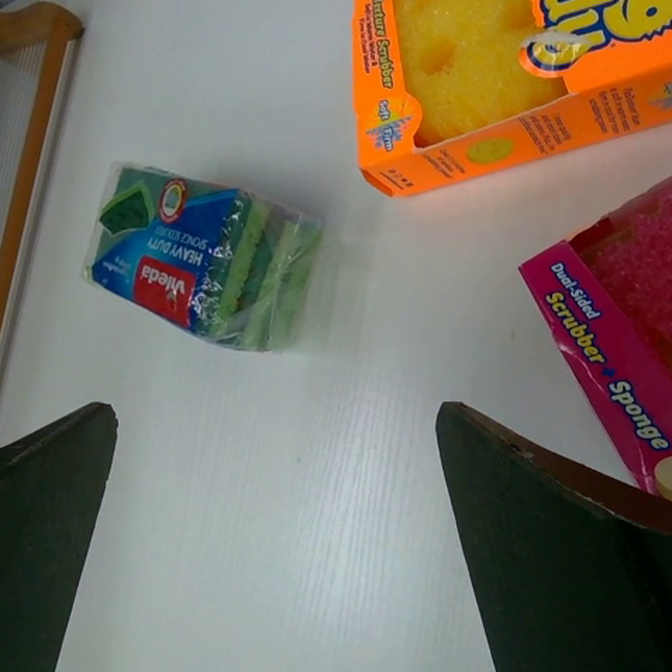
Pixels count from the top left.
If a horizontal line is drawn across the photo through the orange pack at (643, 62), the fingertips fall below it.
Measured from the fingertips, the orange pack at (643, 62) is 166 mm away.
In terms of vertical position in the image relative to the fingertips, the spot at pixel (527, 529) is further down.
